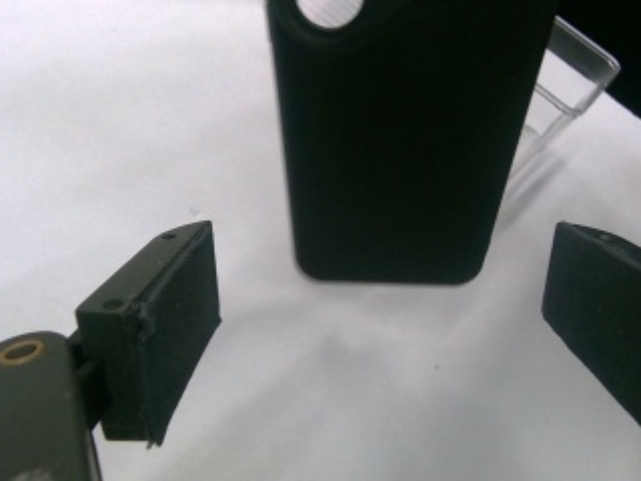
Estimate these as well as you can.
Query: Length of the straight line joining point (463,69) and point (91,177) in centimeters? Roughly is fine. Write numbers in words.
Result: eighteen centimetres
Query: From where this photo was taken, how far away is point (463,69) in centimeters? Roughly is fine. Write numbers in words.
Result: twelve centimetres
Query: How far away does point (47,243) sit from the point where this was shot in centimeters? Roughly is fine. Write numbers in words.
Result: nineteen centimetres
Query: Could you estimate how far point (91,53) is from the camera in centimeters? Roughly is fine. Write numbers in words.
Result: twenty-five centimetres
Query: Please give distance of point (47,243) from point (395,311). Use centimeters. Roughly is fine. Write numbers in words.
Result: sixteen centimetres
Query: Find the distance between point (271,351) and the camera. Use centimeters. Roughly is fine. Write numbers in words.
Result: nineteen centimetres
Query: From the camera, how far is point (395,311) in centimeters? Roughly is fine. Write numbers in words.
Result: twenty-two centimetres
